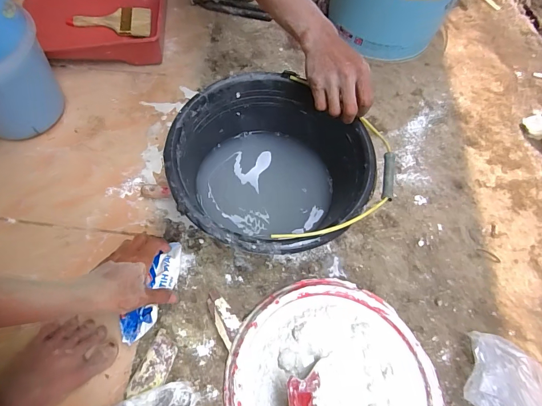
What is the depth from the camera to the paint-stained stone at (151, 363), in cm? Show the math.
Edge pixels: (165, 331), (127, 398)
True size across the view ≈ 11.5 cm
Size in the image = √((165 − 127)² + (398 − 331)²) = 77 px
Focal length ≈ 350 px
Distance from the camera = focal length × true size ÷ size in the image = 350 × 11.5 ÷ 77 = 52.3 cm
